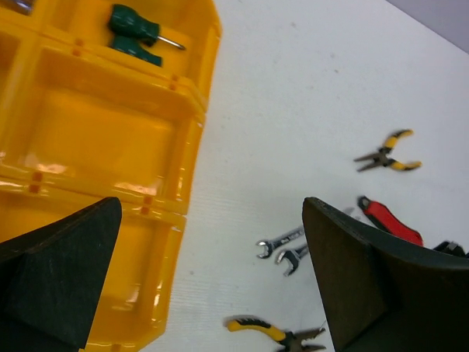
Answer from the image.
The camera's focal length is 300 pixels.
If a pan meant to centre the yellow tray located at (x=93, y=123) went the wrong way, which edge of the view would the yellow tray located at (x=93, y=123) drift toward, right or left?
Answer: Left.
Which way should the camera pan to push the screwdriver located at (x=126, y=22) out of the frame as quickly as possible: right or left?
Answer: Right.
